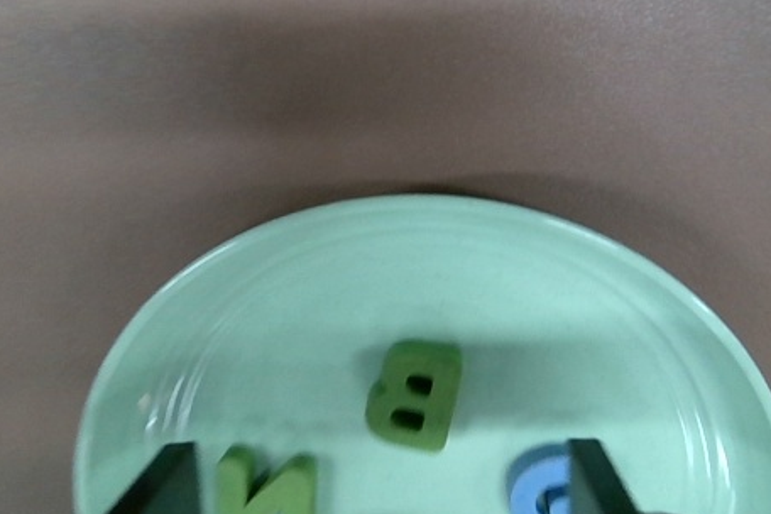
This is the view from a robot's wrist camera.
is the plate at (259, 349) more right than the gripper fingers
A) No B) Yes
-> A
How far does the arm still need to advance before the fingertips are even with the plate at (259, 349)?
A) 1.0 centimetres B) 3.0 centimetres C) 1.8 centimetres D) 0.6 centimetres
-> B
